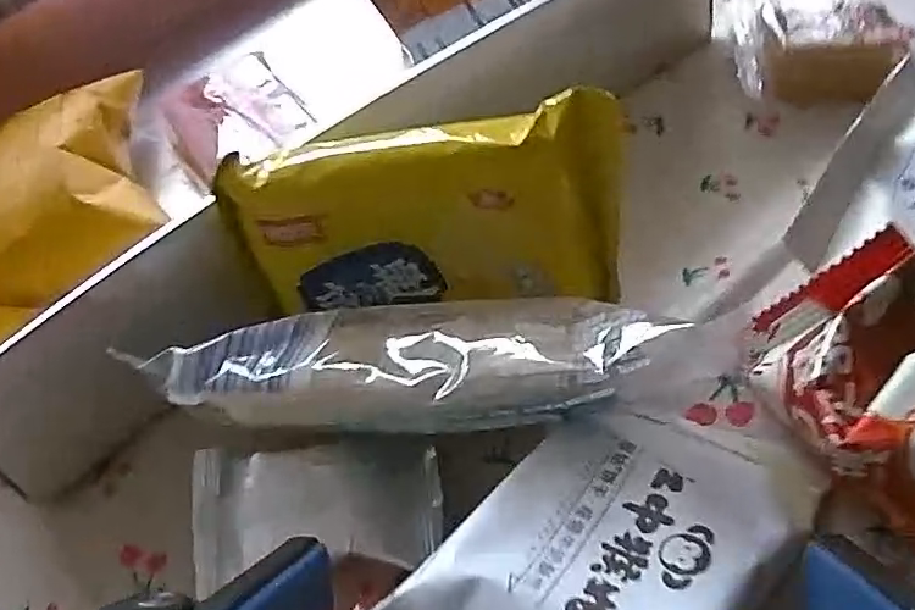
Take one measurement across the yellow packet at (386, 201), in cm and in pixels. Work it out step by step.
True span ≈ 8.3 cm
Edge pixels: (225, 207), (619, 193)
Span in the image = √((619 − 225)² + (207 − 193)²) = 394 px
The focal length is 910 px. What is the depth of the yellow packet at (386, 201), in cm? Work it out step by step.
Depth = focal length × true span / span in the image = 910 × 8.3 / 394 = 19.2 cm
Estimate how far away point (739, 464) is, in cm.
16.6
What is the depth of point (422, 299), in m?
0.195
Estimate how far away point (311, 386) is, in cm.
17.1
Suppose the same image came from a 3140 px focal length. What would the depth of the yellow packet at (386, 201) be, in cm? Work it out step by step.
Depth = focal length × true span / span in the image = 3140 × 8.3 / 394 = 66.1 cm
